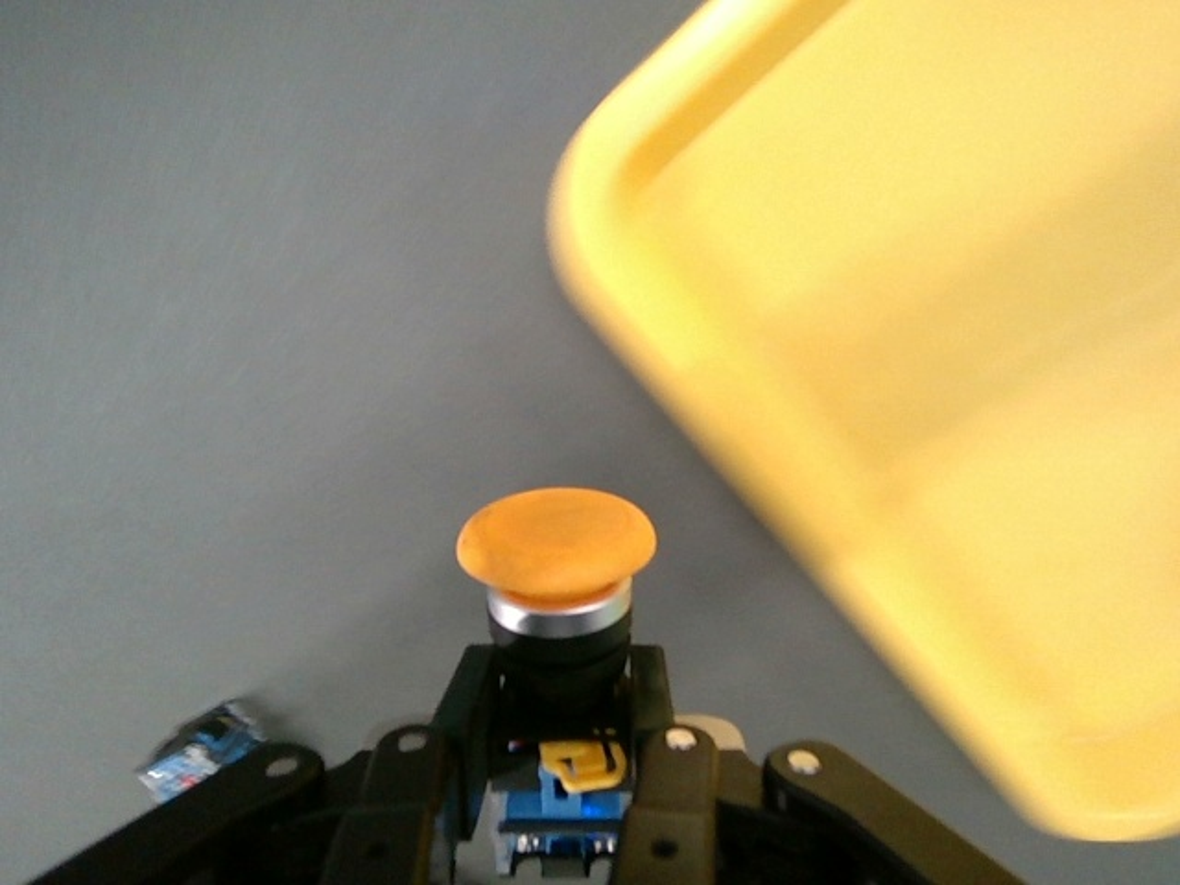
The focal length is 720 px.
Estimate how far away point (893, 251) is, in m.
0.225
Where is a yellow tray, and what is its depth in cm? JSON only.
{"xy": [871, 231], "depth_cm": 22.3}
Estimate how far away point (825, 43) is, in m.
0.204
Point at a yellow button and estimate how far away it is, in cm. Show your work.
Pixel: (550, 548)
Endpoints: (458, 547), (655, 547)
Size in pixels = 655 - 458 = 197 px
Actual size: about 3.7 cm
Depth = focal length * actual size / size in pixels = 720 * 3.7 / 197 = 13.5 cm
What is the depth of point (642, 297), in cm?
21.4
